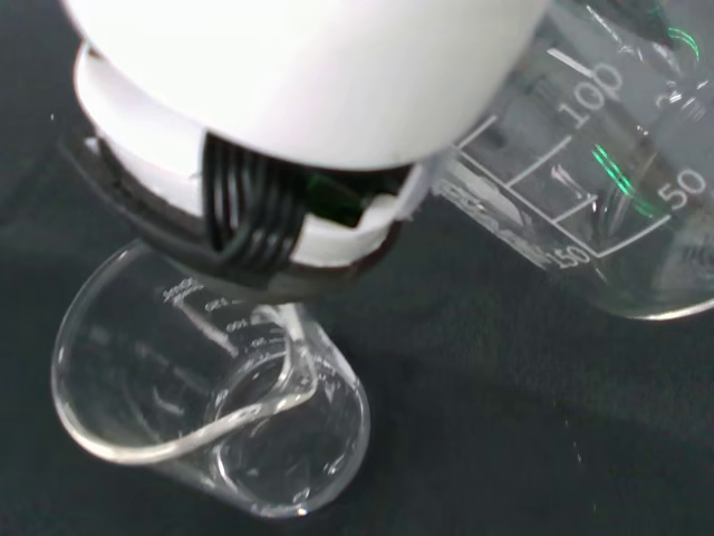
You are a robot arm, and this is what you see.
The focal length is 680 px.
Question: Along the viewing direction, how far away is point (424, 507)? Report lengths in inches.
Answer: About 9.4 in

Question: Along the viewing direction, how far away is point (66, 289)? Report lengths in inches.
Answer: About 12.9 in

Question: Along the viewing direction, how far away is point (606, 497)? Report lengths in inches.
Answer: About 8.9 in

